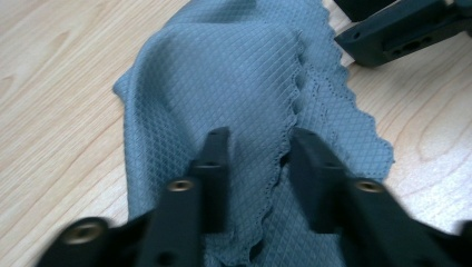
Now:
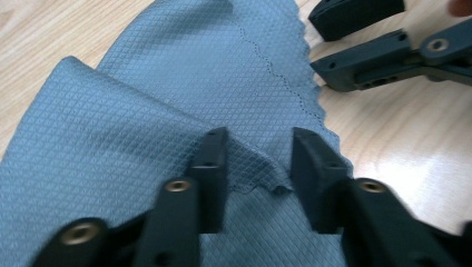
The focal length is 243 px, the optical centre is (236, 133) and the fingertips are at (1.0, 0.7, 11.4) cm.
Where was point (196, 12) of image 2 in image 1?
[221, 11]
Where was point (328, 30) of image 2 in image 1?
[355, 8]
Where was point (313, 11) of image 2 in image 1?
out of view
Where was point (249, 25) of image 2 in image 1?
[272, 18]
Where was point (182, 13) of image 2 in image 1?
[207, 13]
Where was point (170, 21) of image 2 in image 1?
[198, 22]
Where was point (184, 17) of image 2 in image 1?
[210, 16]
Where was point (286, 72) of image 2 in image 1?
[311, 59]
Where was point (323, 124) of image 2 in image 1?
[355, 105]
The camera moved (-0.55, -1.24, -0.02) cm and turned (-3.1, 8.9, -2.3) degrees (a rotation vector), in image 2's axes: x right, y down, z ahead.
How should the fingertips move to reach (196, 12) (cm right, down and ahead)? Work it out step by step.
Match in image 1: (221, 11)
Lens distortion: small
With the camera's turn undone = (221, 11) rotated by (3.1, -8.9, 2.3) degrees = (187, -10)
Disparity in y = -10 - 12 = -22 px
Pixels from centre = -10 - 133 = -143 px
Depth = (focal length * move down - pixels from centre * move ahead) / disparity = (243 * (-1.24) - (-143) * (-0.02)) / (-22) = (-301.32 - 2.86) / (-22) = -304.18 / (-22) = 13.8 cm
Right of the camera = (x - centre x) * depth / focal length = (196 - 236) * 13.8 / 243 = -2.3 cm
Down from the camera = (y - centre y) * depth / focal length = (12 - 133) * 13.8 / 243 = -6.9 cm
Offset = (right, down, depth) - fingertips = (-2.3, -6.9, 13.8) - (1.0, 0.7, 11.4) = (-3.3, -7.6, 2.4) cm
Between the fingers? no
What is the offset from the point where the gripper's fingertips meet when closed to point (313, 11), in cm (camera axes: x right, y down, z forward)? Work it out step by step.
Match in image 1: out of view, so can't triangulate
Depth by eye ≈ 12.3 cm
Right of the camera = (x - centre x) * depth / focal length = (313 - 236) * 12.3 / 243 = 3.9 cm
Down from the camera = (y - centre y) * depth / focal length = (11 - 133) * 12.3 / 243 = -6.2 cm
Offset = (right, down, depth) - fingertips = (3.9, -6.2, 12.3) - (1.0, 0.7, 11.4) = (2.9, -6.9, 0.9) cm
Between the fingers? no
